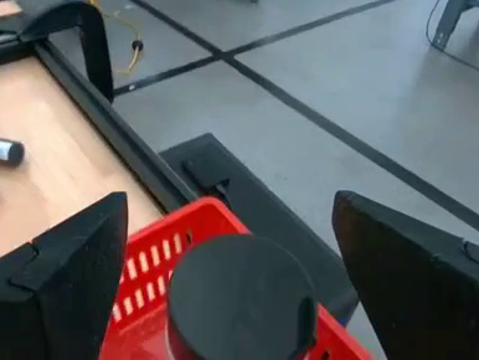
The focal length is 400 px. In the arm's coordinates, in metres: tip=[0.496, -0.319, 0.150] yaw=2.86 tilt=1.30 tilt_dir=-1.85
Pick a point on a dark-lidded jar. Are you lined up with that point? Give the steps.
Dark-lidded jar: pixel (241, 287)
Spot straight below the gripper: (225, 267)
Error right in the image: about 0.004 m
Error up in the image: about -0.007 m
Image right, in the arm's axes = (cos(yaw), sin(yaw)) = (cos(2.86), sin(2.86)) = (-0.961, 0.278)
Image up, in the arm's axes = (-sin(yaw), cos(yaw)) = (-0.278, -0.961)
Move = error right * image right + error up * image up = 0.004 * (-0.961, 0.278) + (-0.007) * (-0.278, -0.961) = (-0.002, 0.008) m
New position = tip + move = (0.496, -0.319) + (-0.002, 0.008) = (0.494, -0.311) m
Length of the move = sqrt((-0.002)^2 + 0.008^2) = 0.008 m
Lined up (within 0.02 m)? 0.008 < 0.02, so yes
